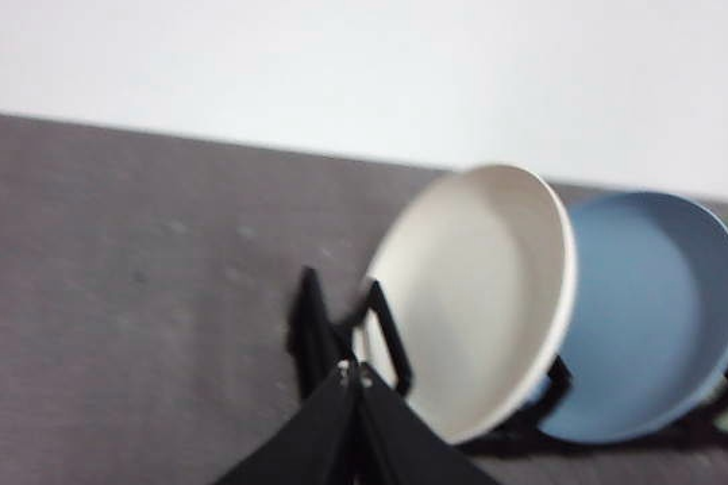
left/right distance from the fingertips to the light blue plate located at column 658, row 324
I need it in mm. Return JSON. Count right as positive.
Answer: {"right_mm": 215}
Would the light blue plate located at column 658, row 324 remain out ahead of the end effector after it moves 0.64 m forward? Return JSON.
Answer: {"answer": false}
